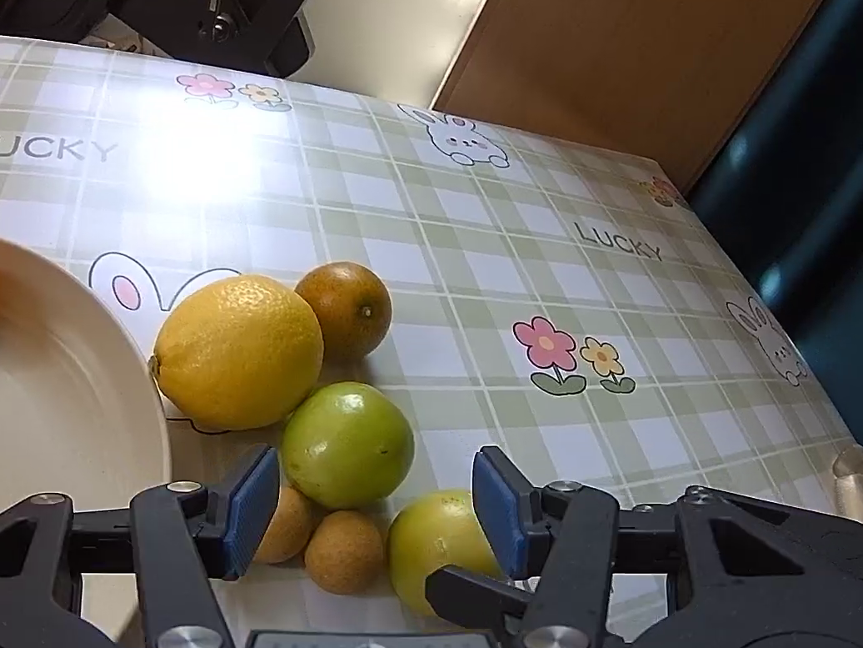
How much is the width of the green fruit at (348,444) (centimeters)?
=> About 4.4 centimeters across.
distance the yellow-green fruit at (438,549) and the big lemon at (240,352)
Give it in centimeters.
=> Looks like 9.1 centimeters.
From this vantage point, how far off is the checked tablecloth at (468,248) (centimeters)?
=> The depth is 37.3 centimeters.
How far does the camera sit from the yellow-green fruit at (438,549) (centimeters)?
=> The yellow-green fruit at (438,549) sits about 18.9 centimeters away.
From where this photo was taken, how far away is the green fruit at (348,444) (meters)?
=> It's about 0.202 meters away.
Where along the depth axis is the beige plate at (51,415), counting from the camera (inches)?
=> Approximately 7.8 inches.
